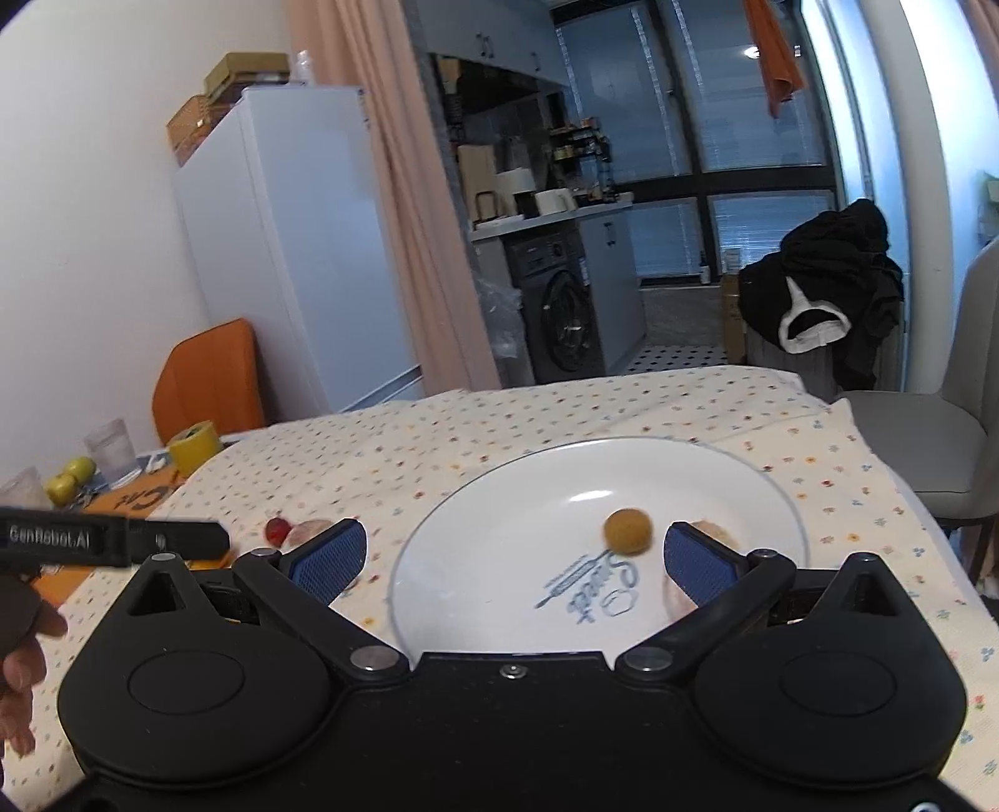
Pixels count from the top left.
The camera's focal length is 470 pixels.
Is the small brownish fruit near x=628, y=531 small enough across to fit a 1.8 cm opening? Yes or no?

No

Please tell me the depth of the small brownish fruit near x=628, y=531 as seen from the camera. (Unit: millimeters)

244 mm or so.

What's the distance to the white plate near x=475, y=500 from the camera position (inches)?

It's 11.2 in away.

